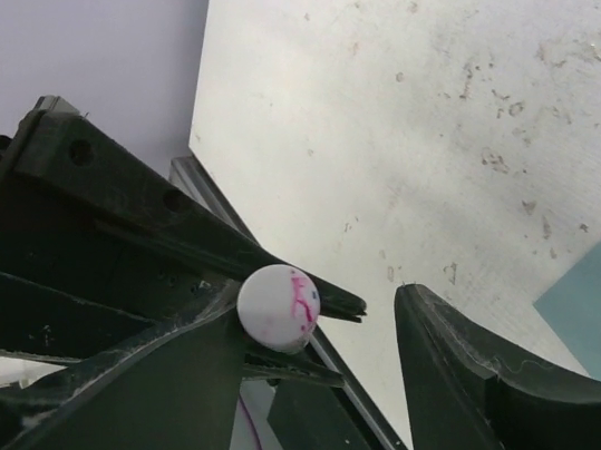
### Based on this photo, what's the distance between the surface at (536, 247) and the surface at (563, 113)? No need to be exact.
3 inches.

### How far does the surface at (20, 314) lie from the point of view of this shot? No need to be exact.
5 inches.

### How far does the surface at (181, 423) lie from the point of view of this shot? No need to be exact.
3 inches.

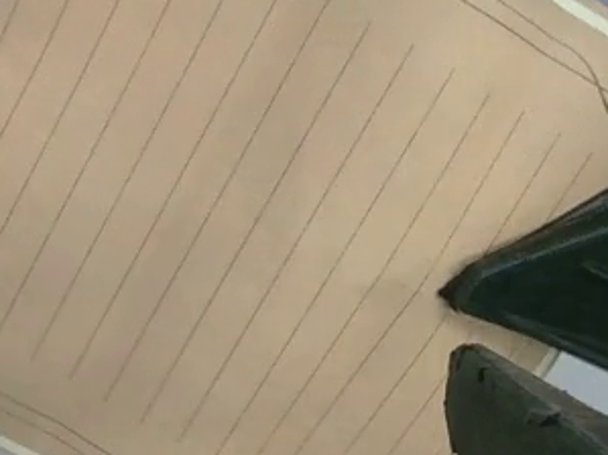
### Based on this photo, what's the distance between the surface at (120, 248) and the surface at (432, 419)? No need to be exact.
4 inches.

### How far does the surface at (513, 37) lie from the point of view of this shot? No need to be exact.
9 inches.

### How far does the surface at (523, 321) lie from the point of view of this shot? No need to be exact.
10 inches.

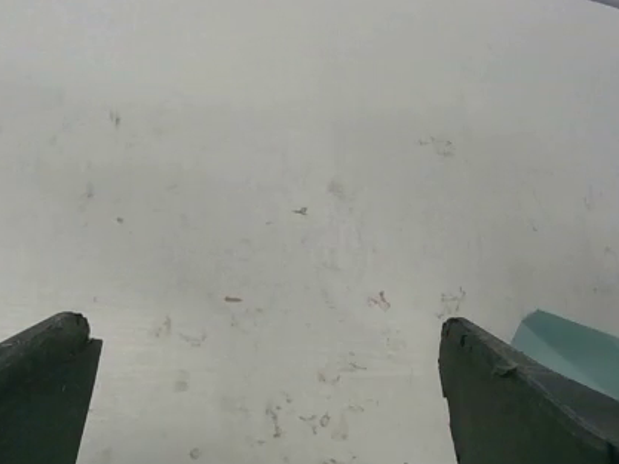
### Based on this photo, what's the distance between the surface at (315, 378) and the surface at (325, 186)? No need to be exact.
6 inches.

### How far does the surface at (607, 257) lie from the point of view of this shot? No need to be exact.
25 inches.

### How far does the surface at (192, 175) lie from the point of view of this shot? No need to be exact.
19 inches.

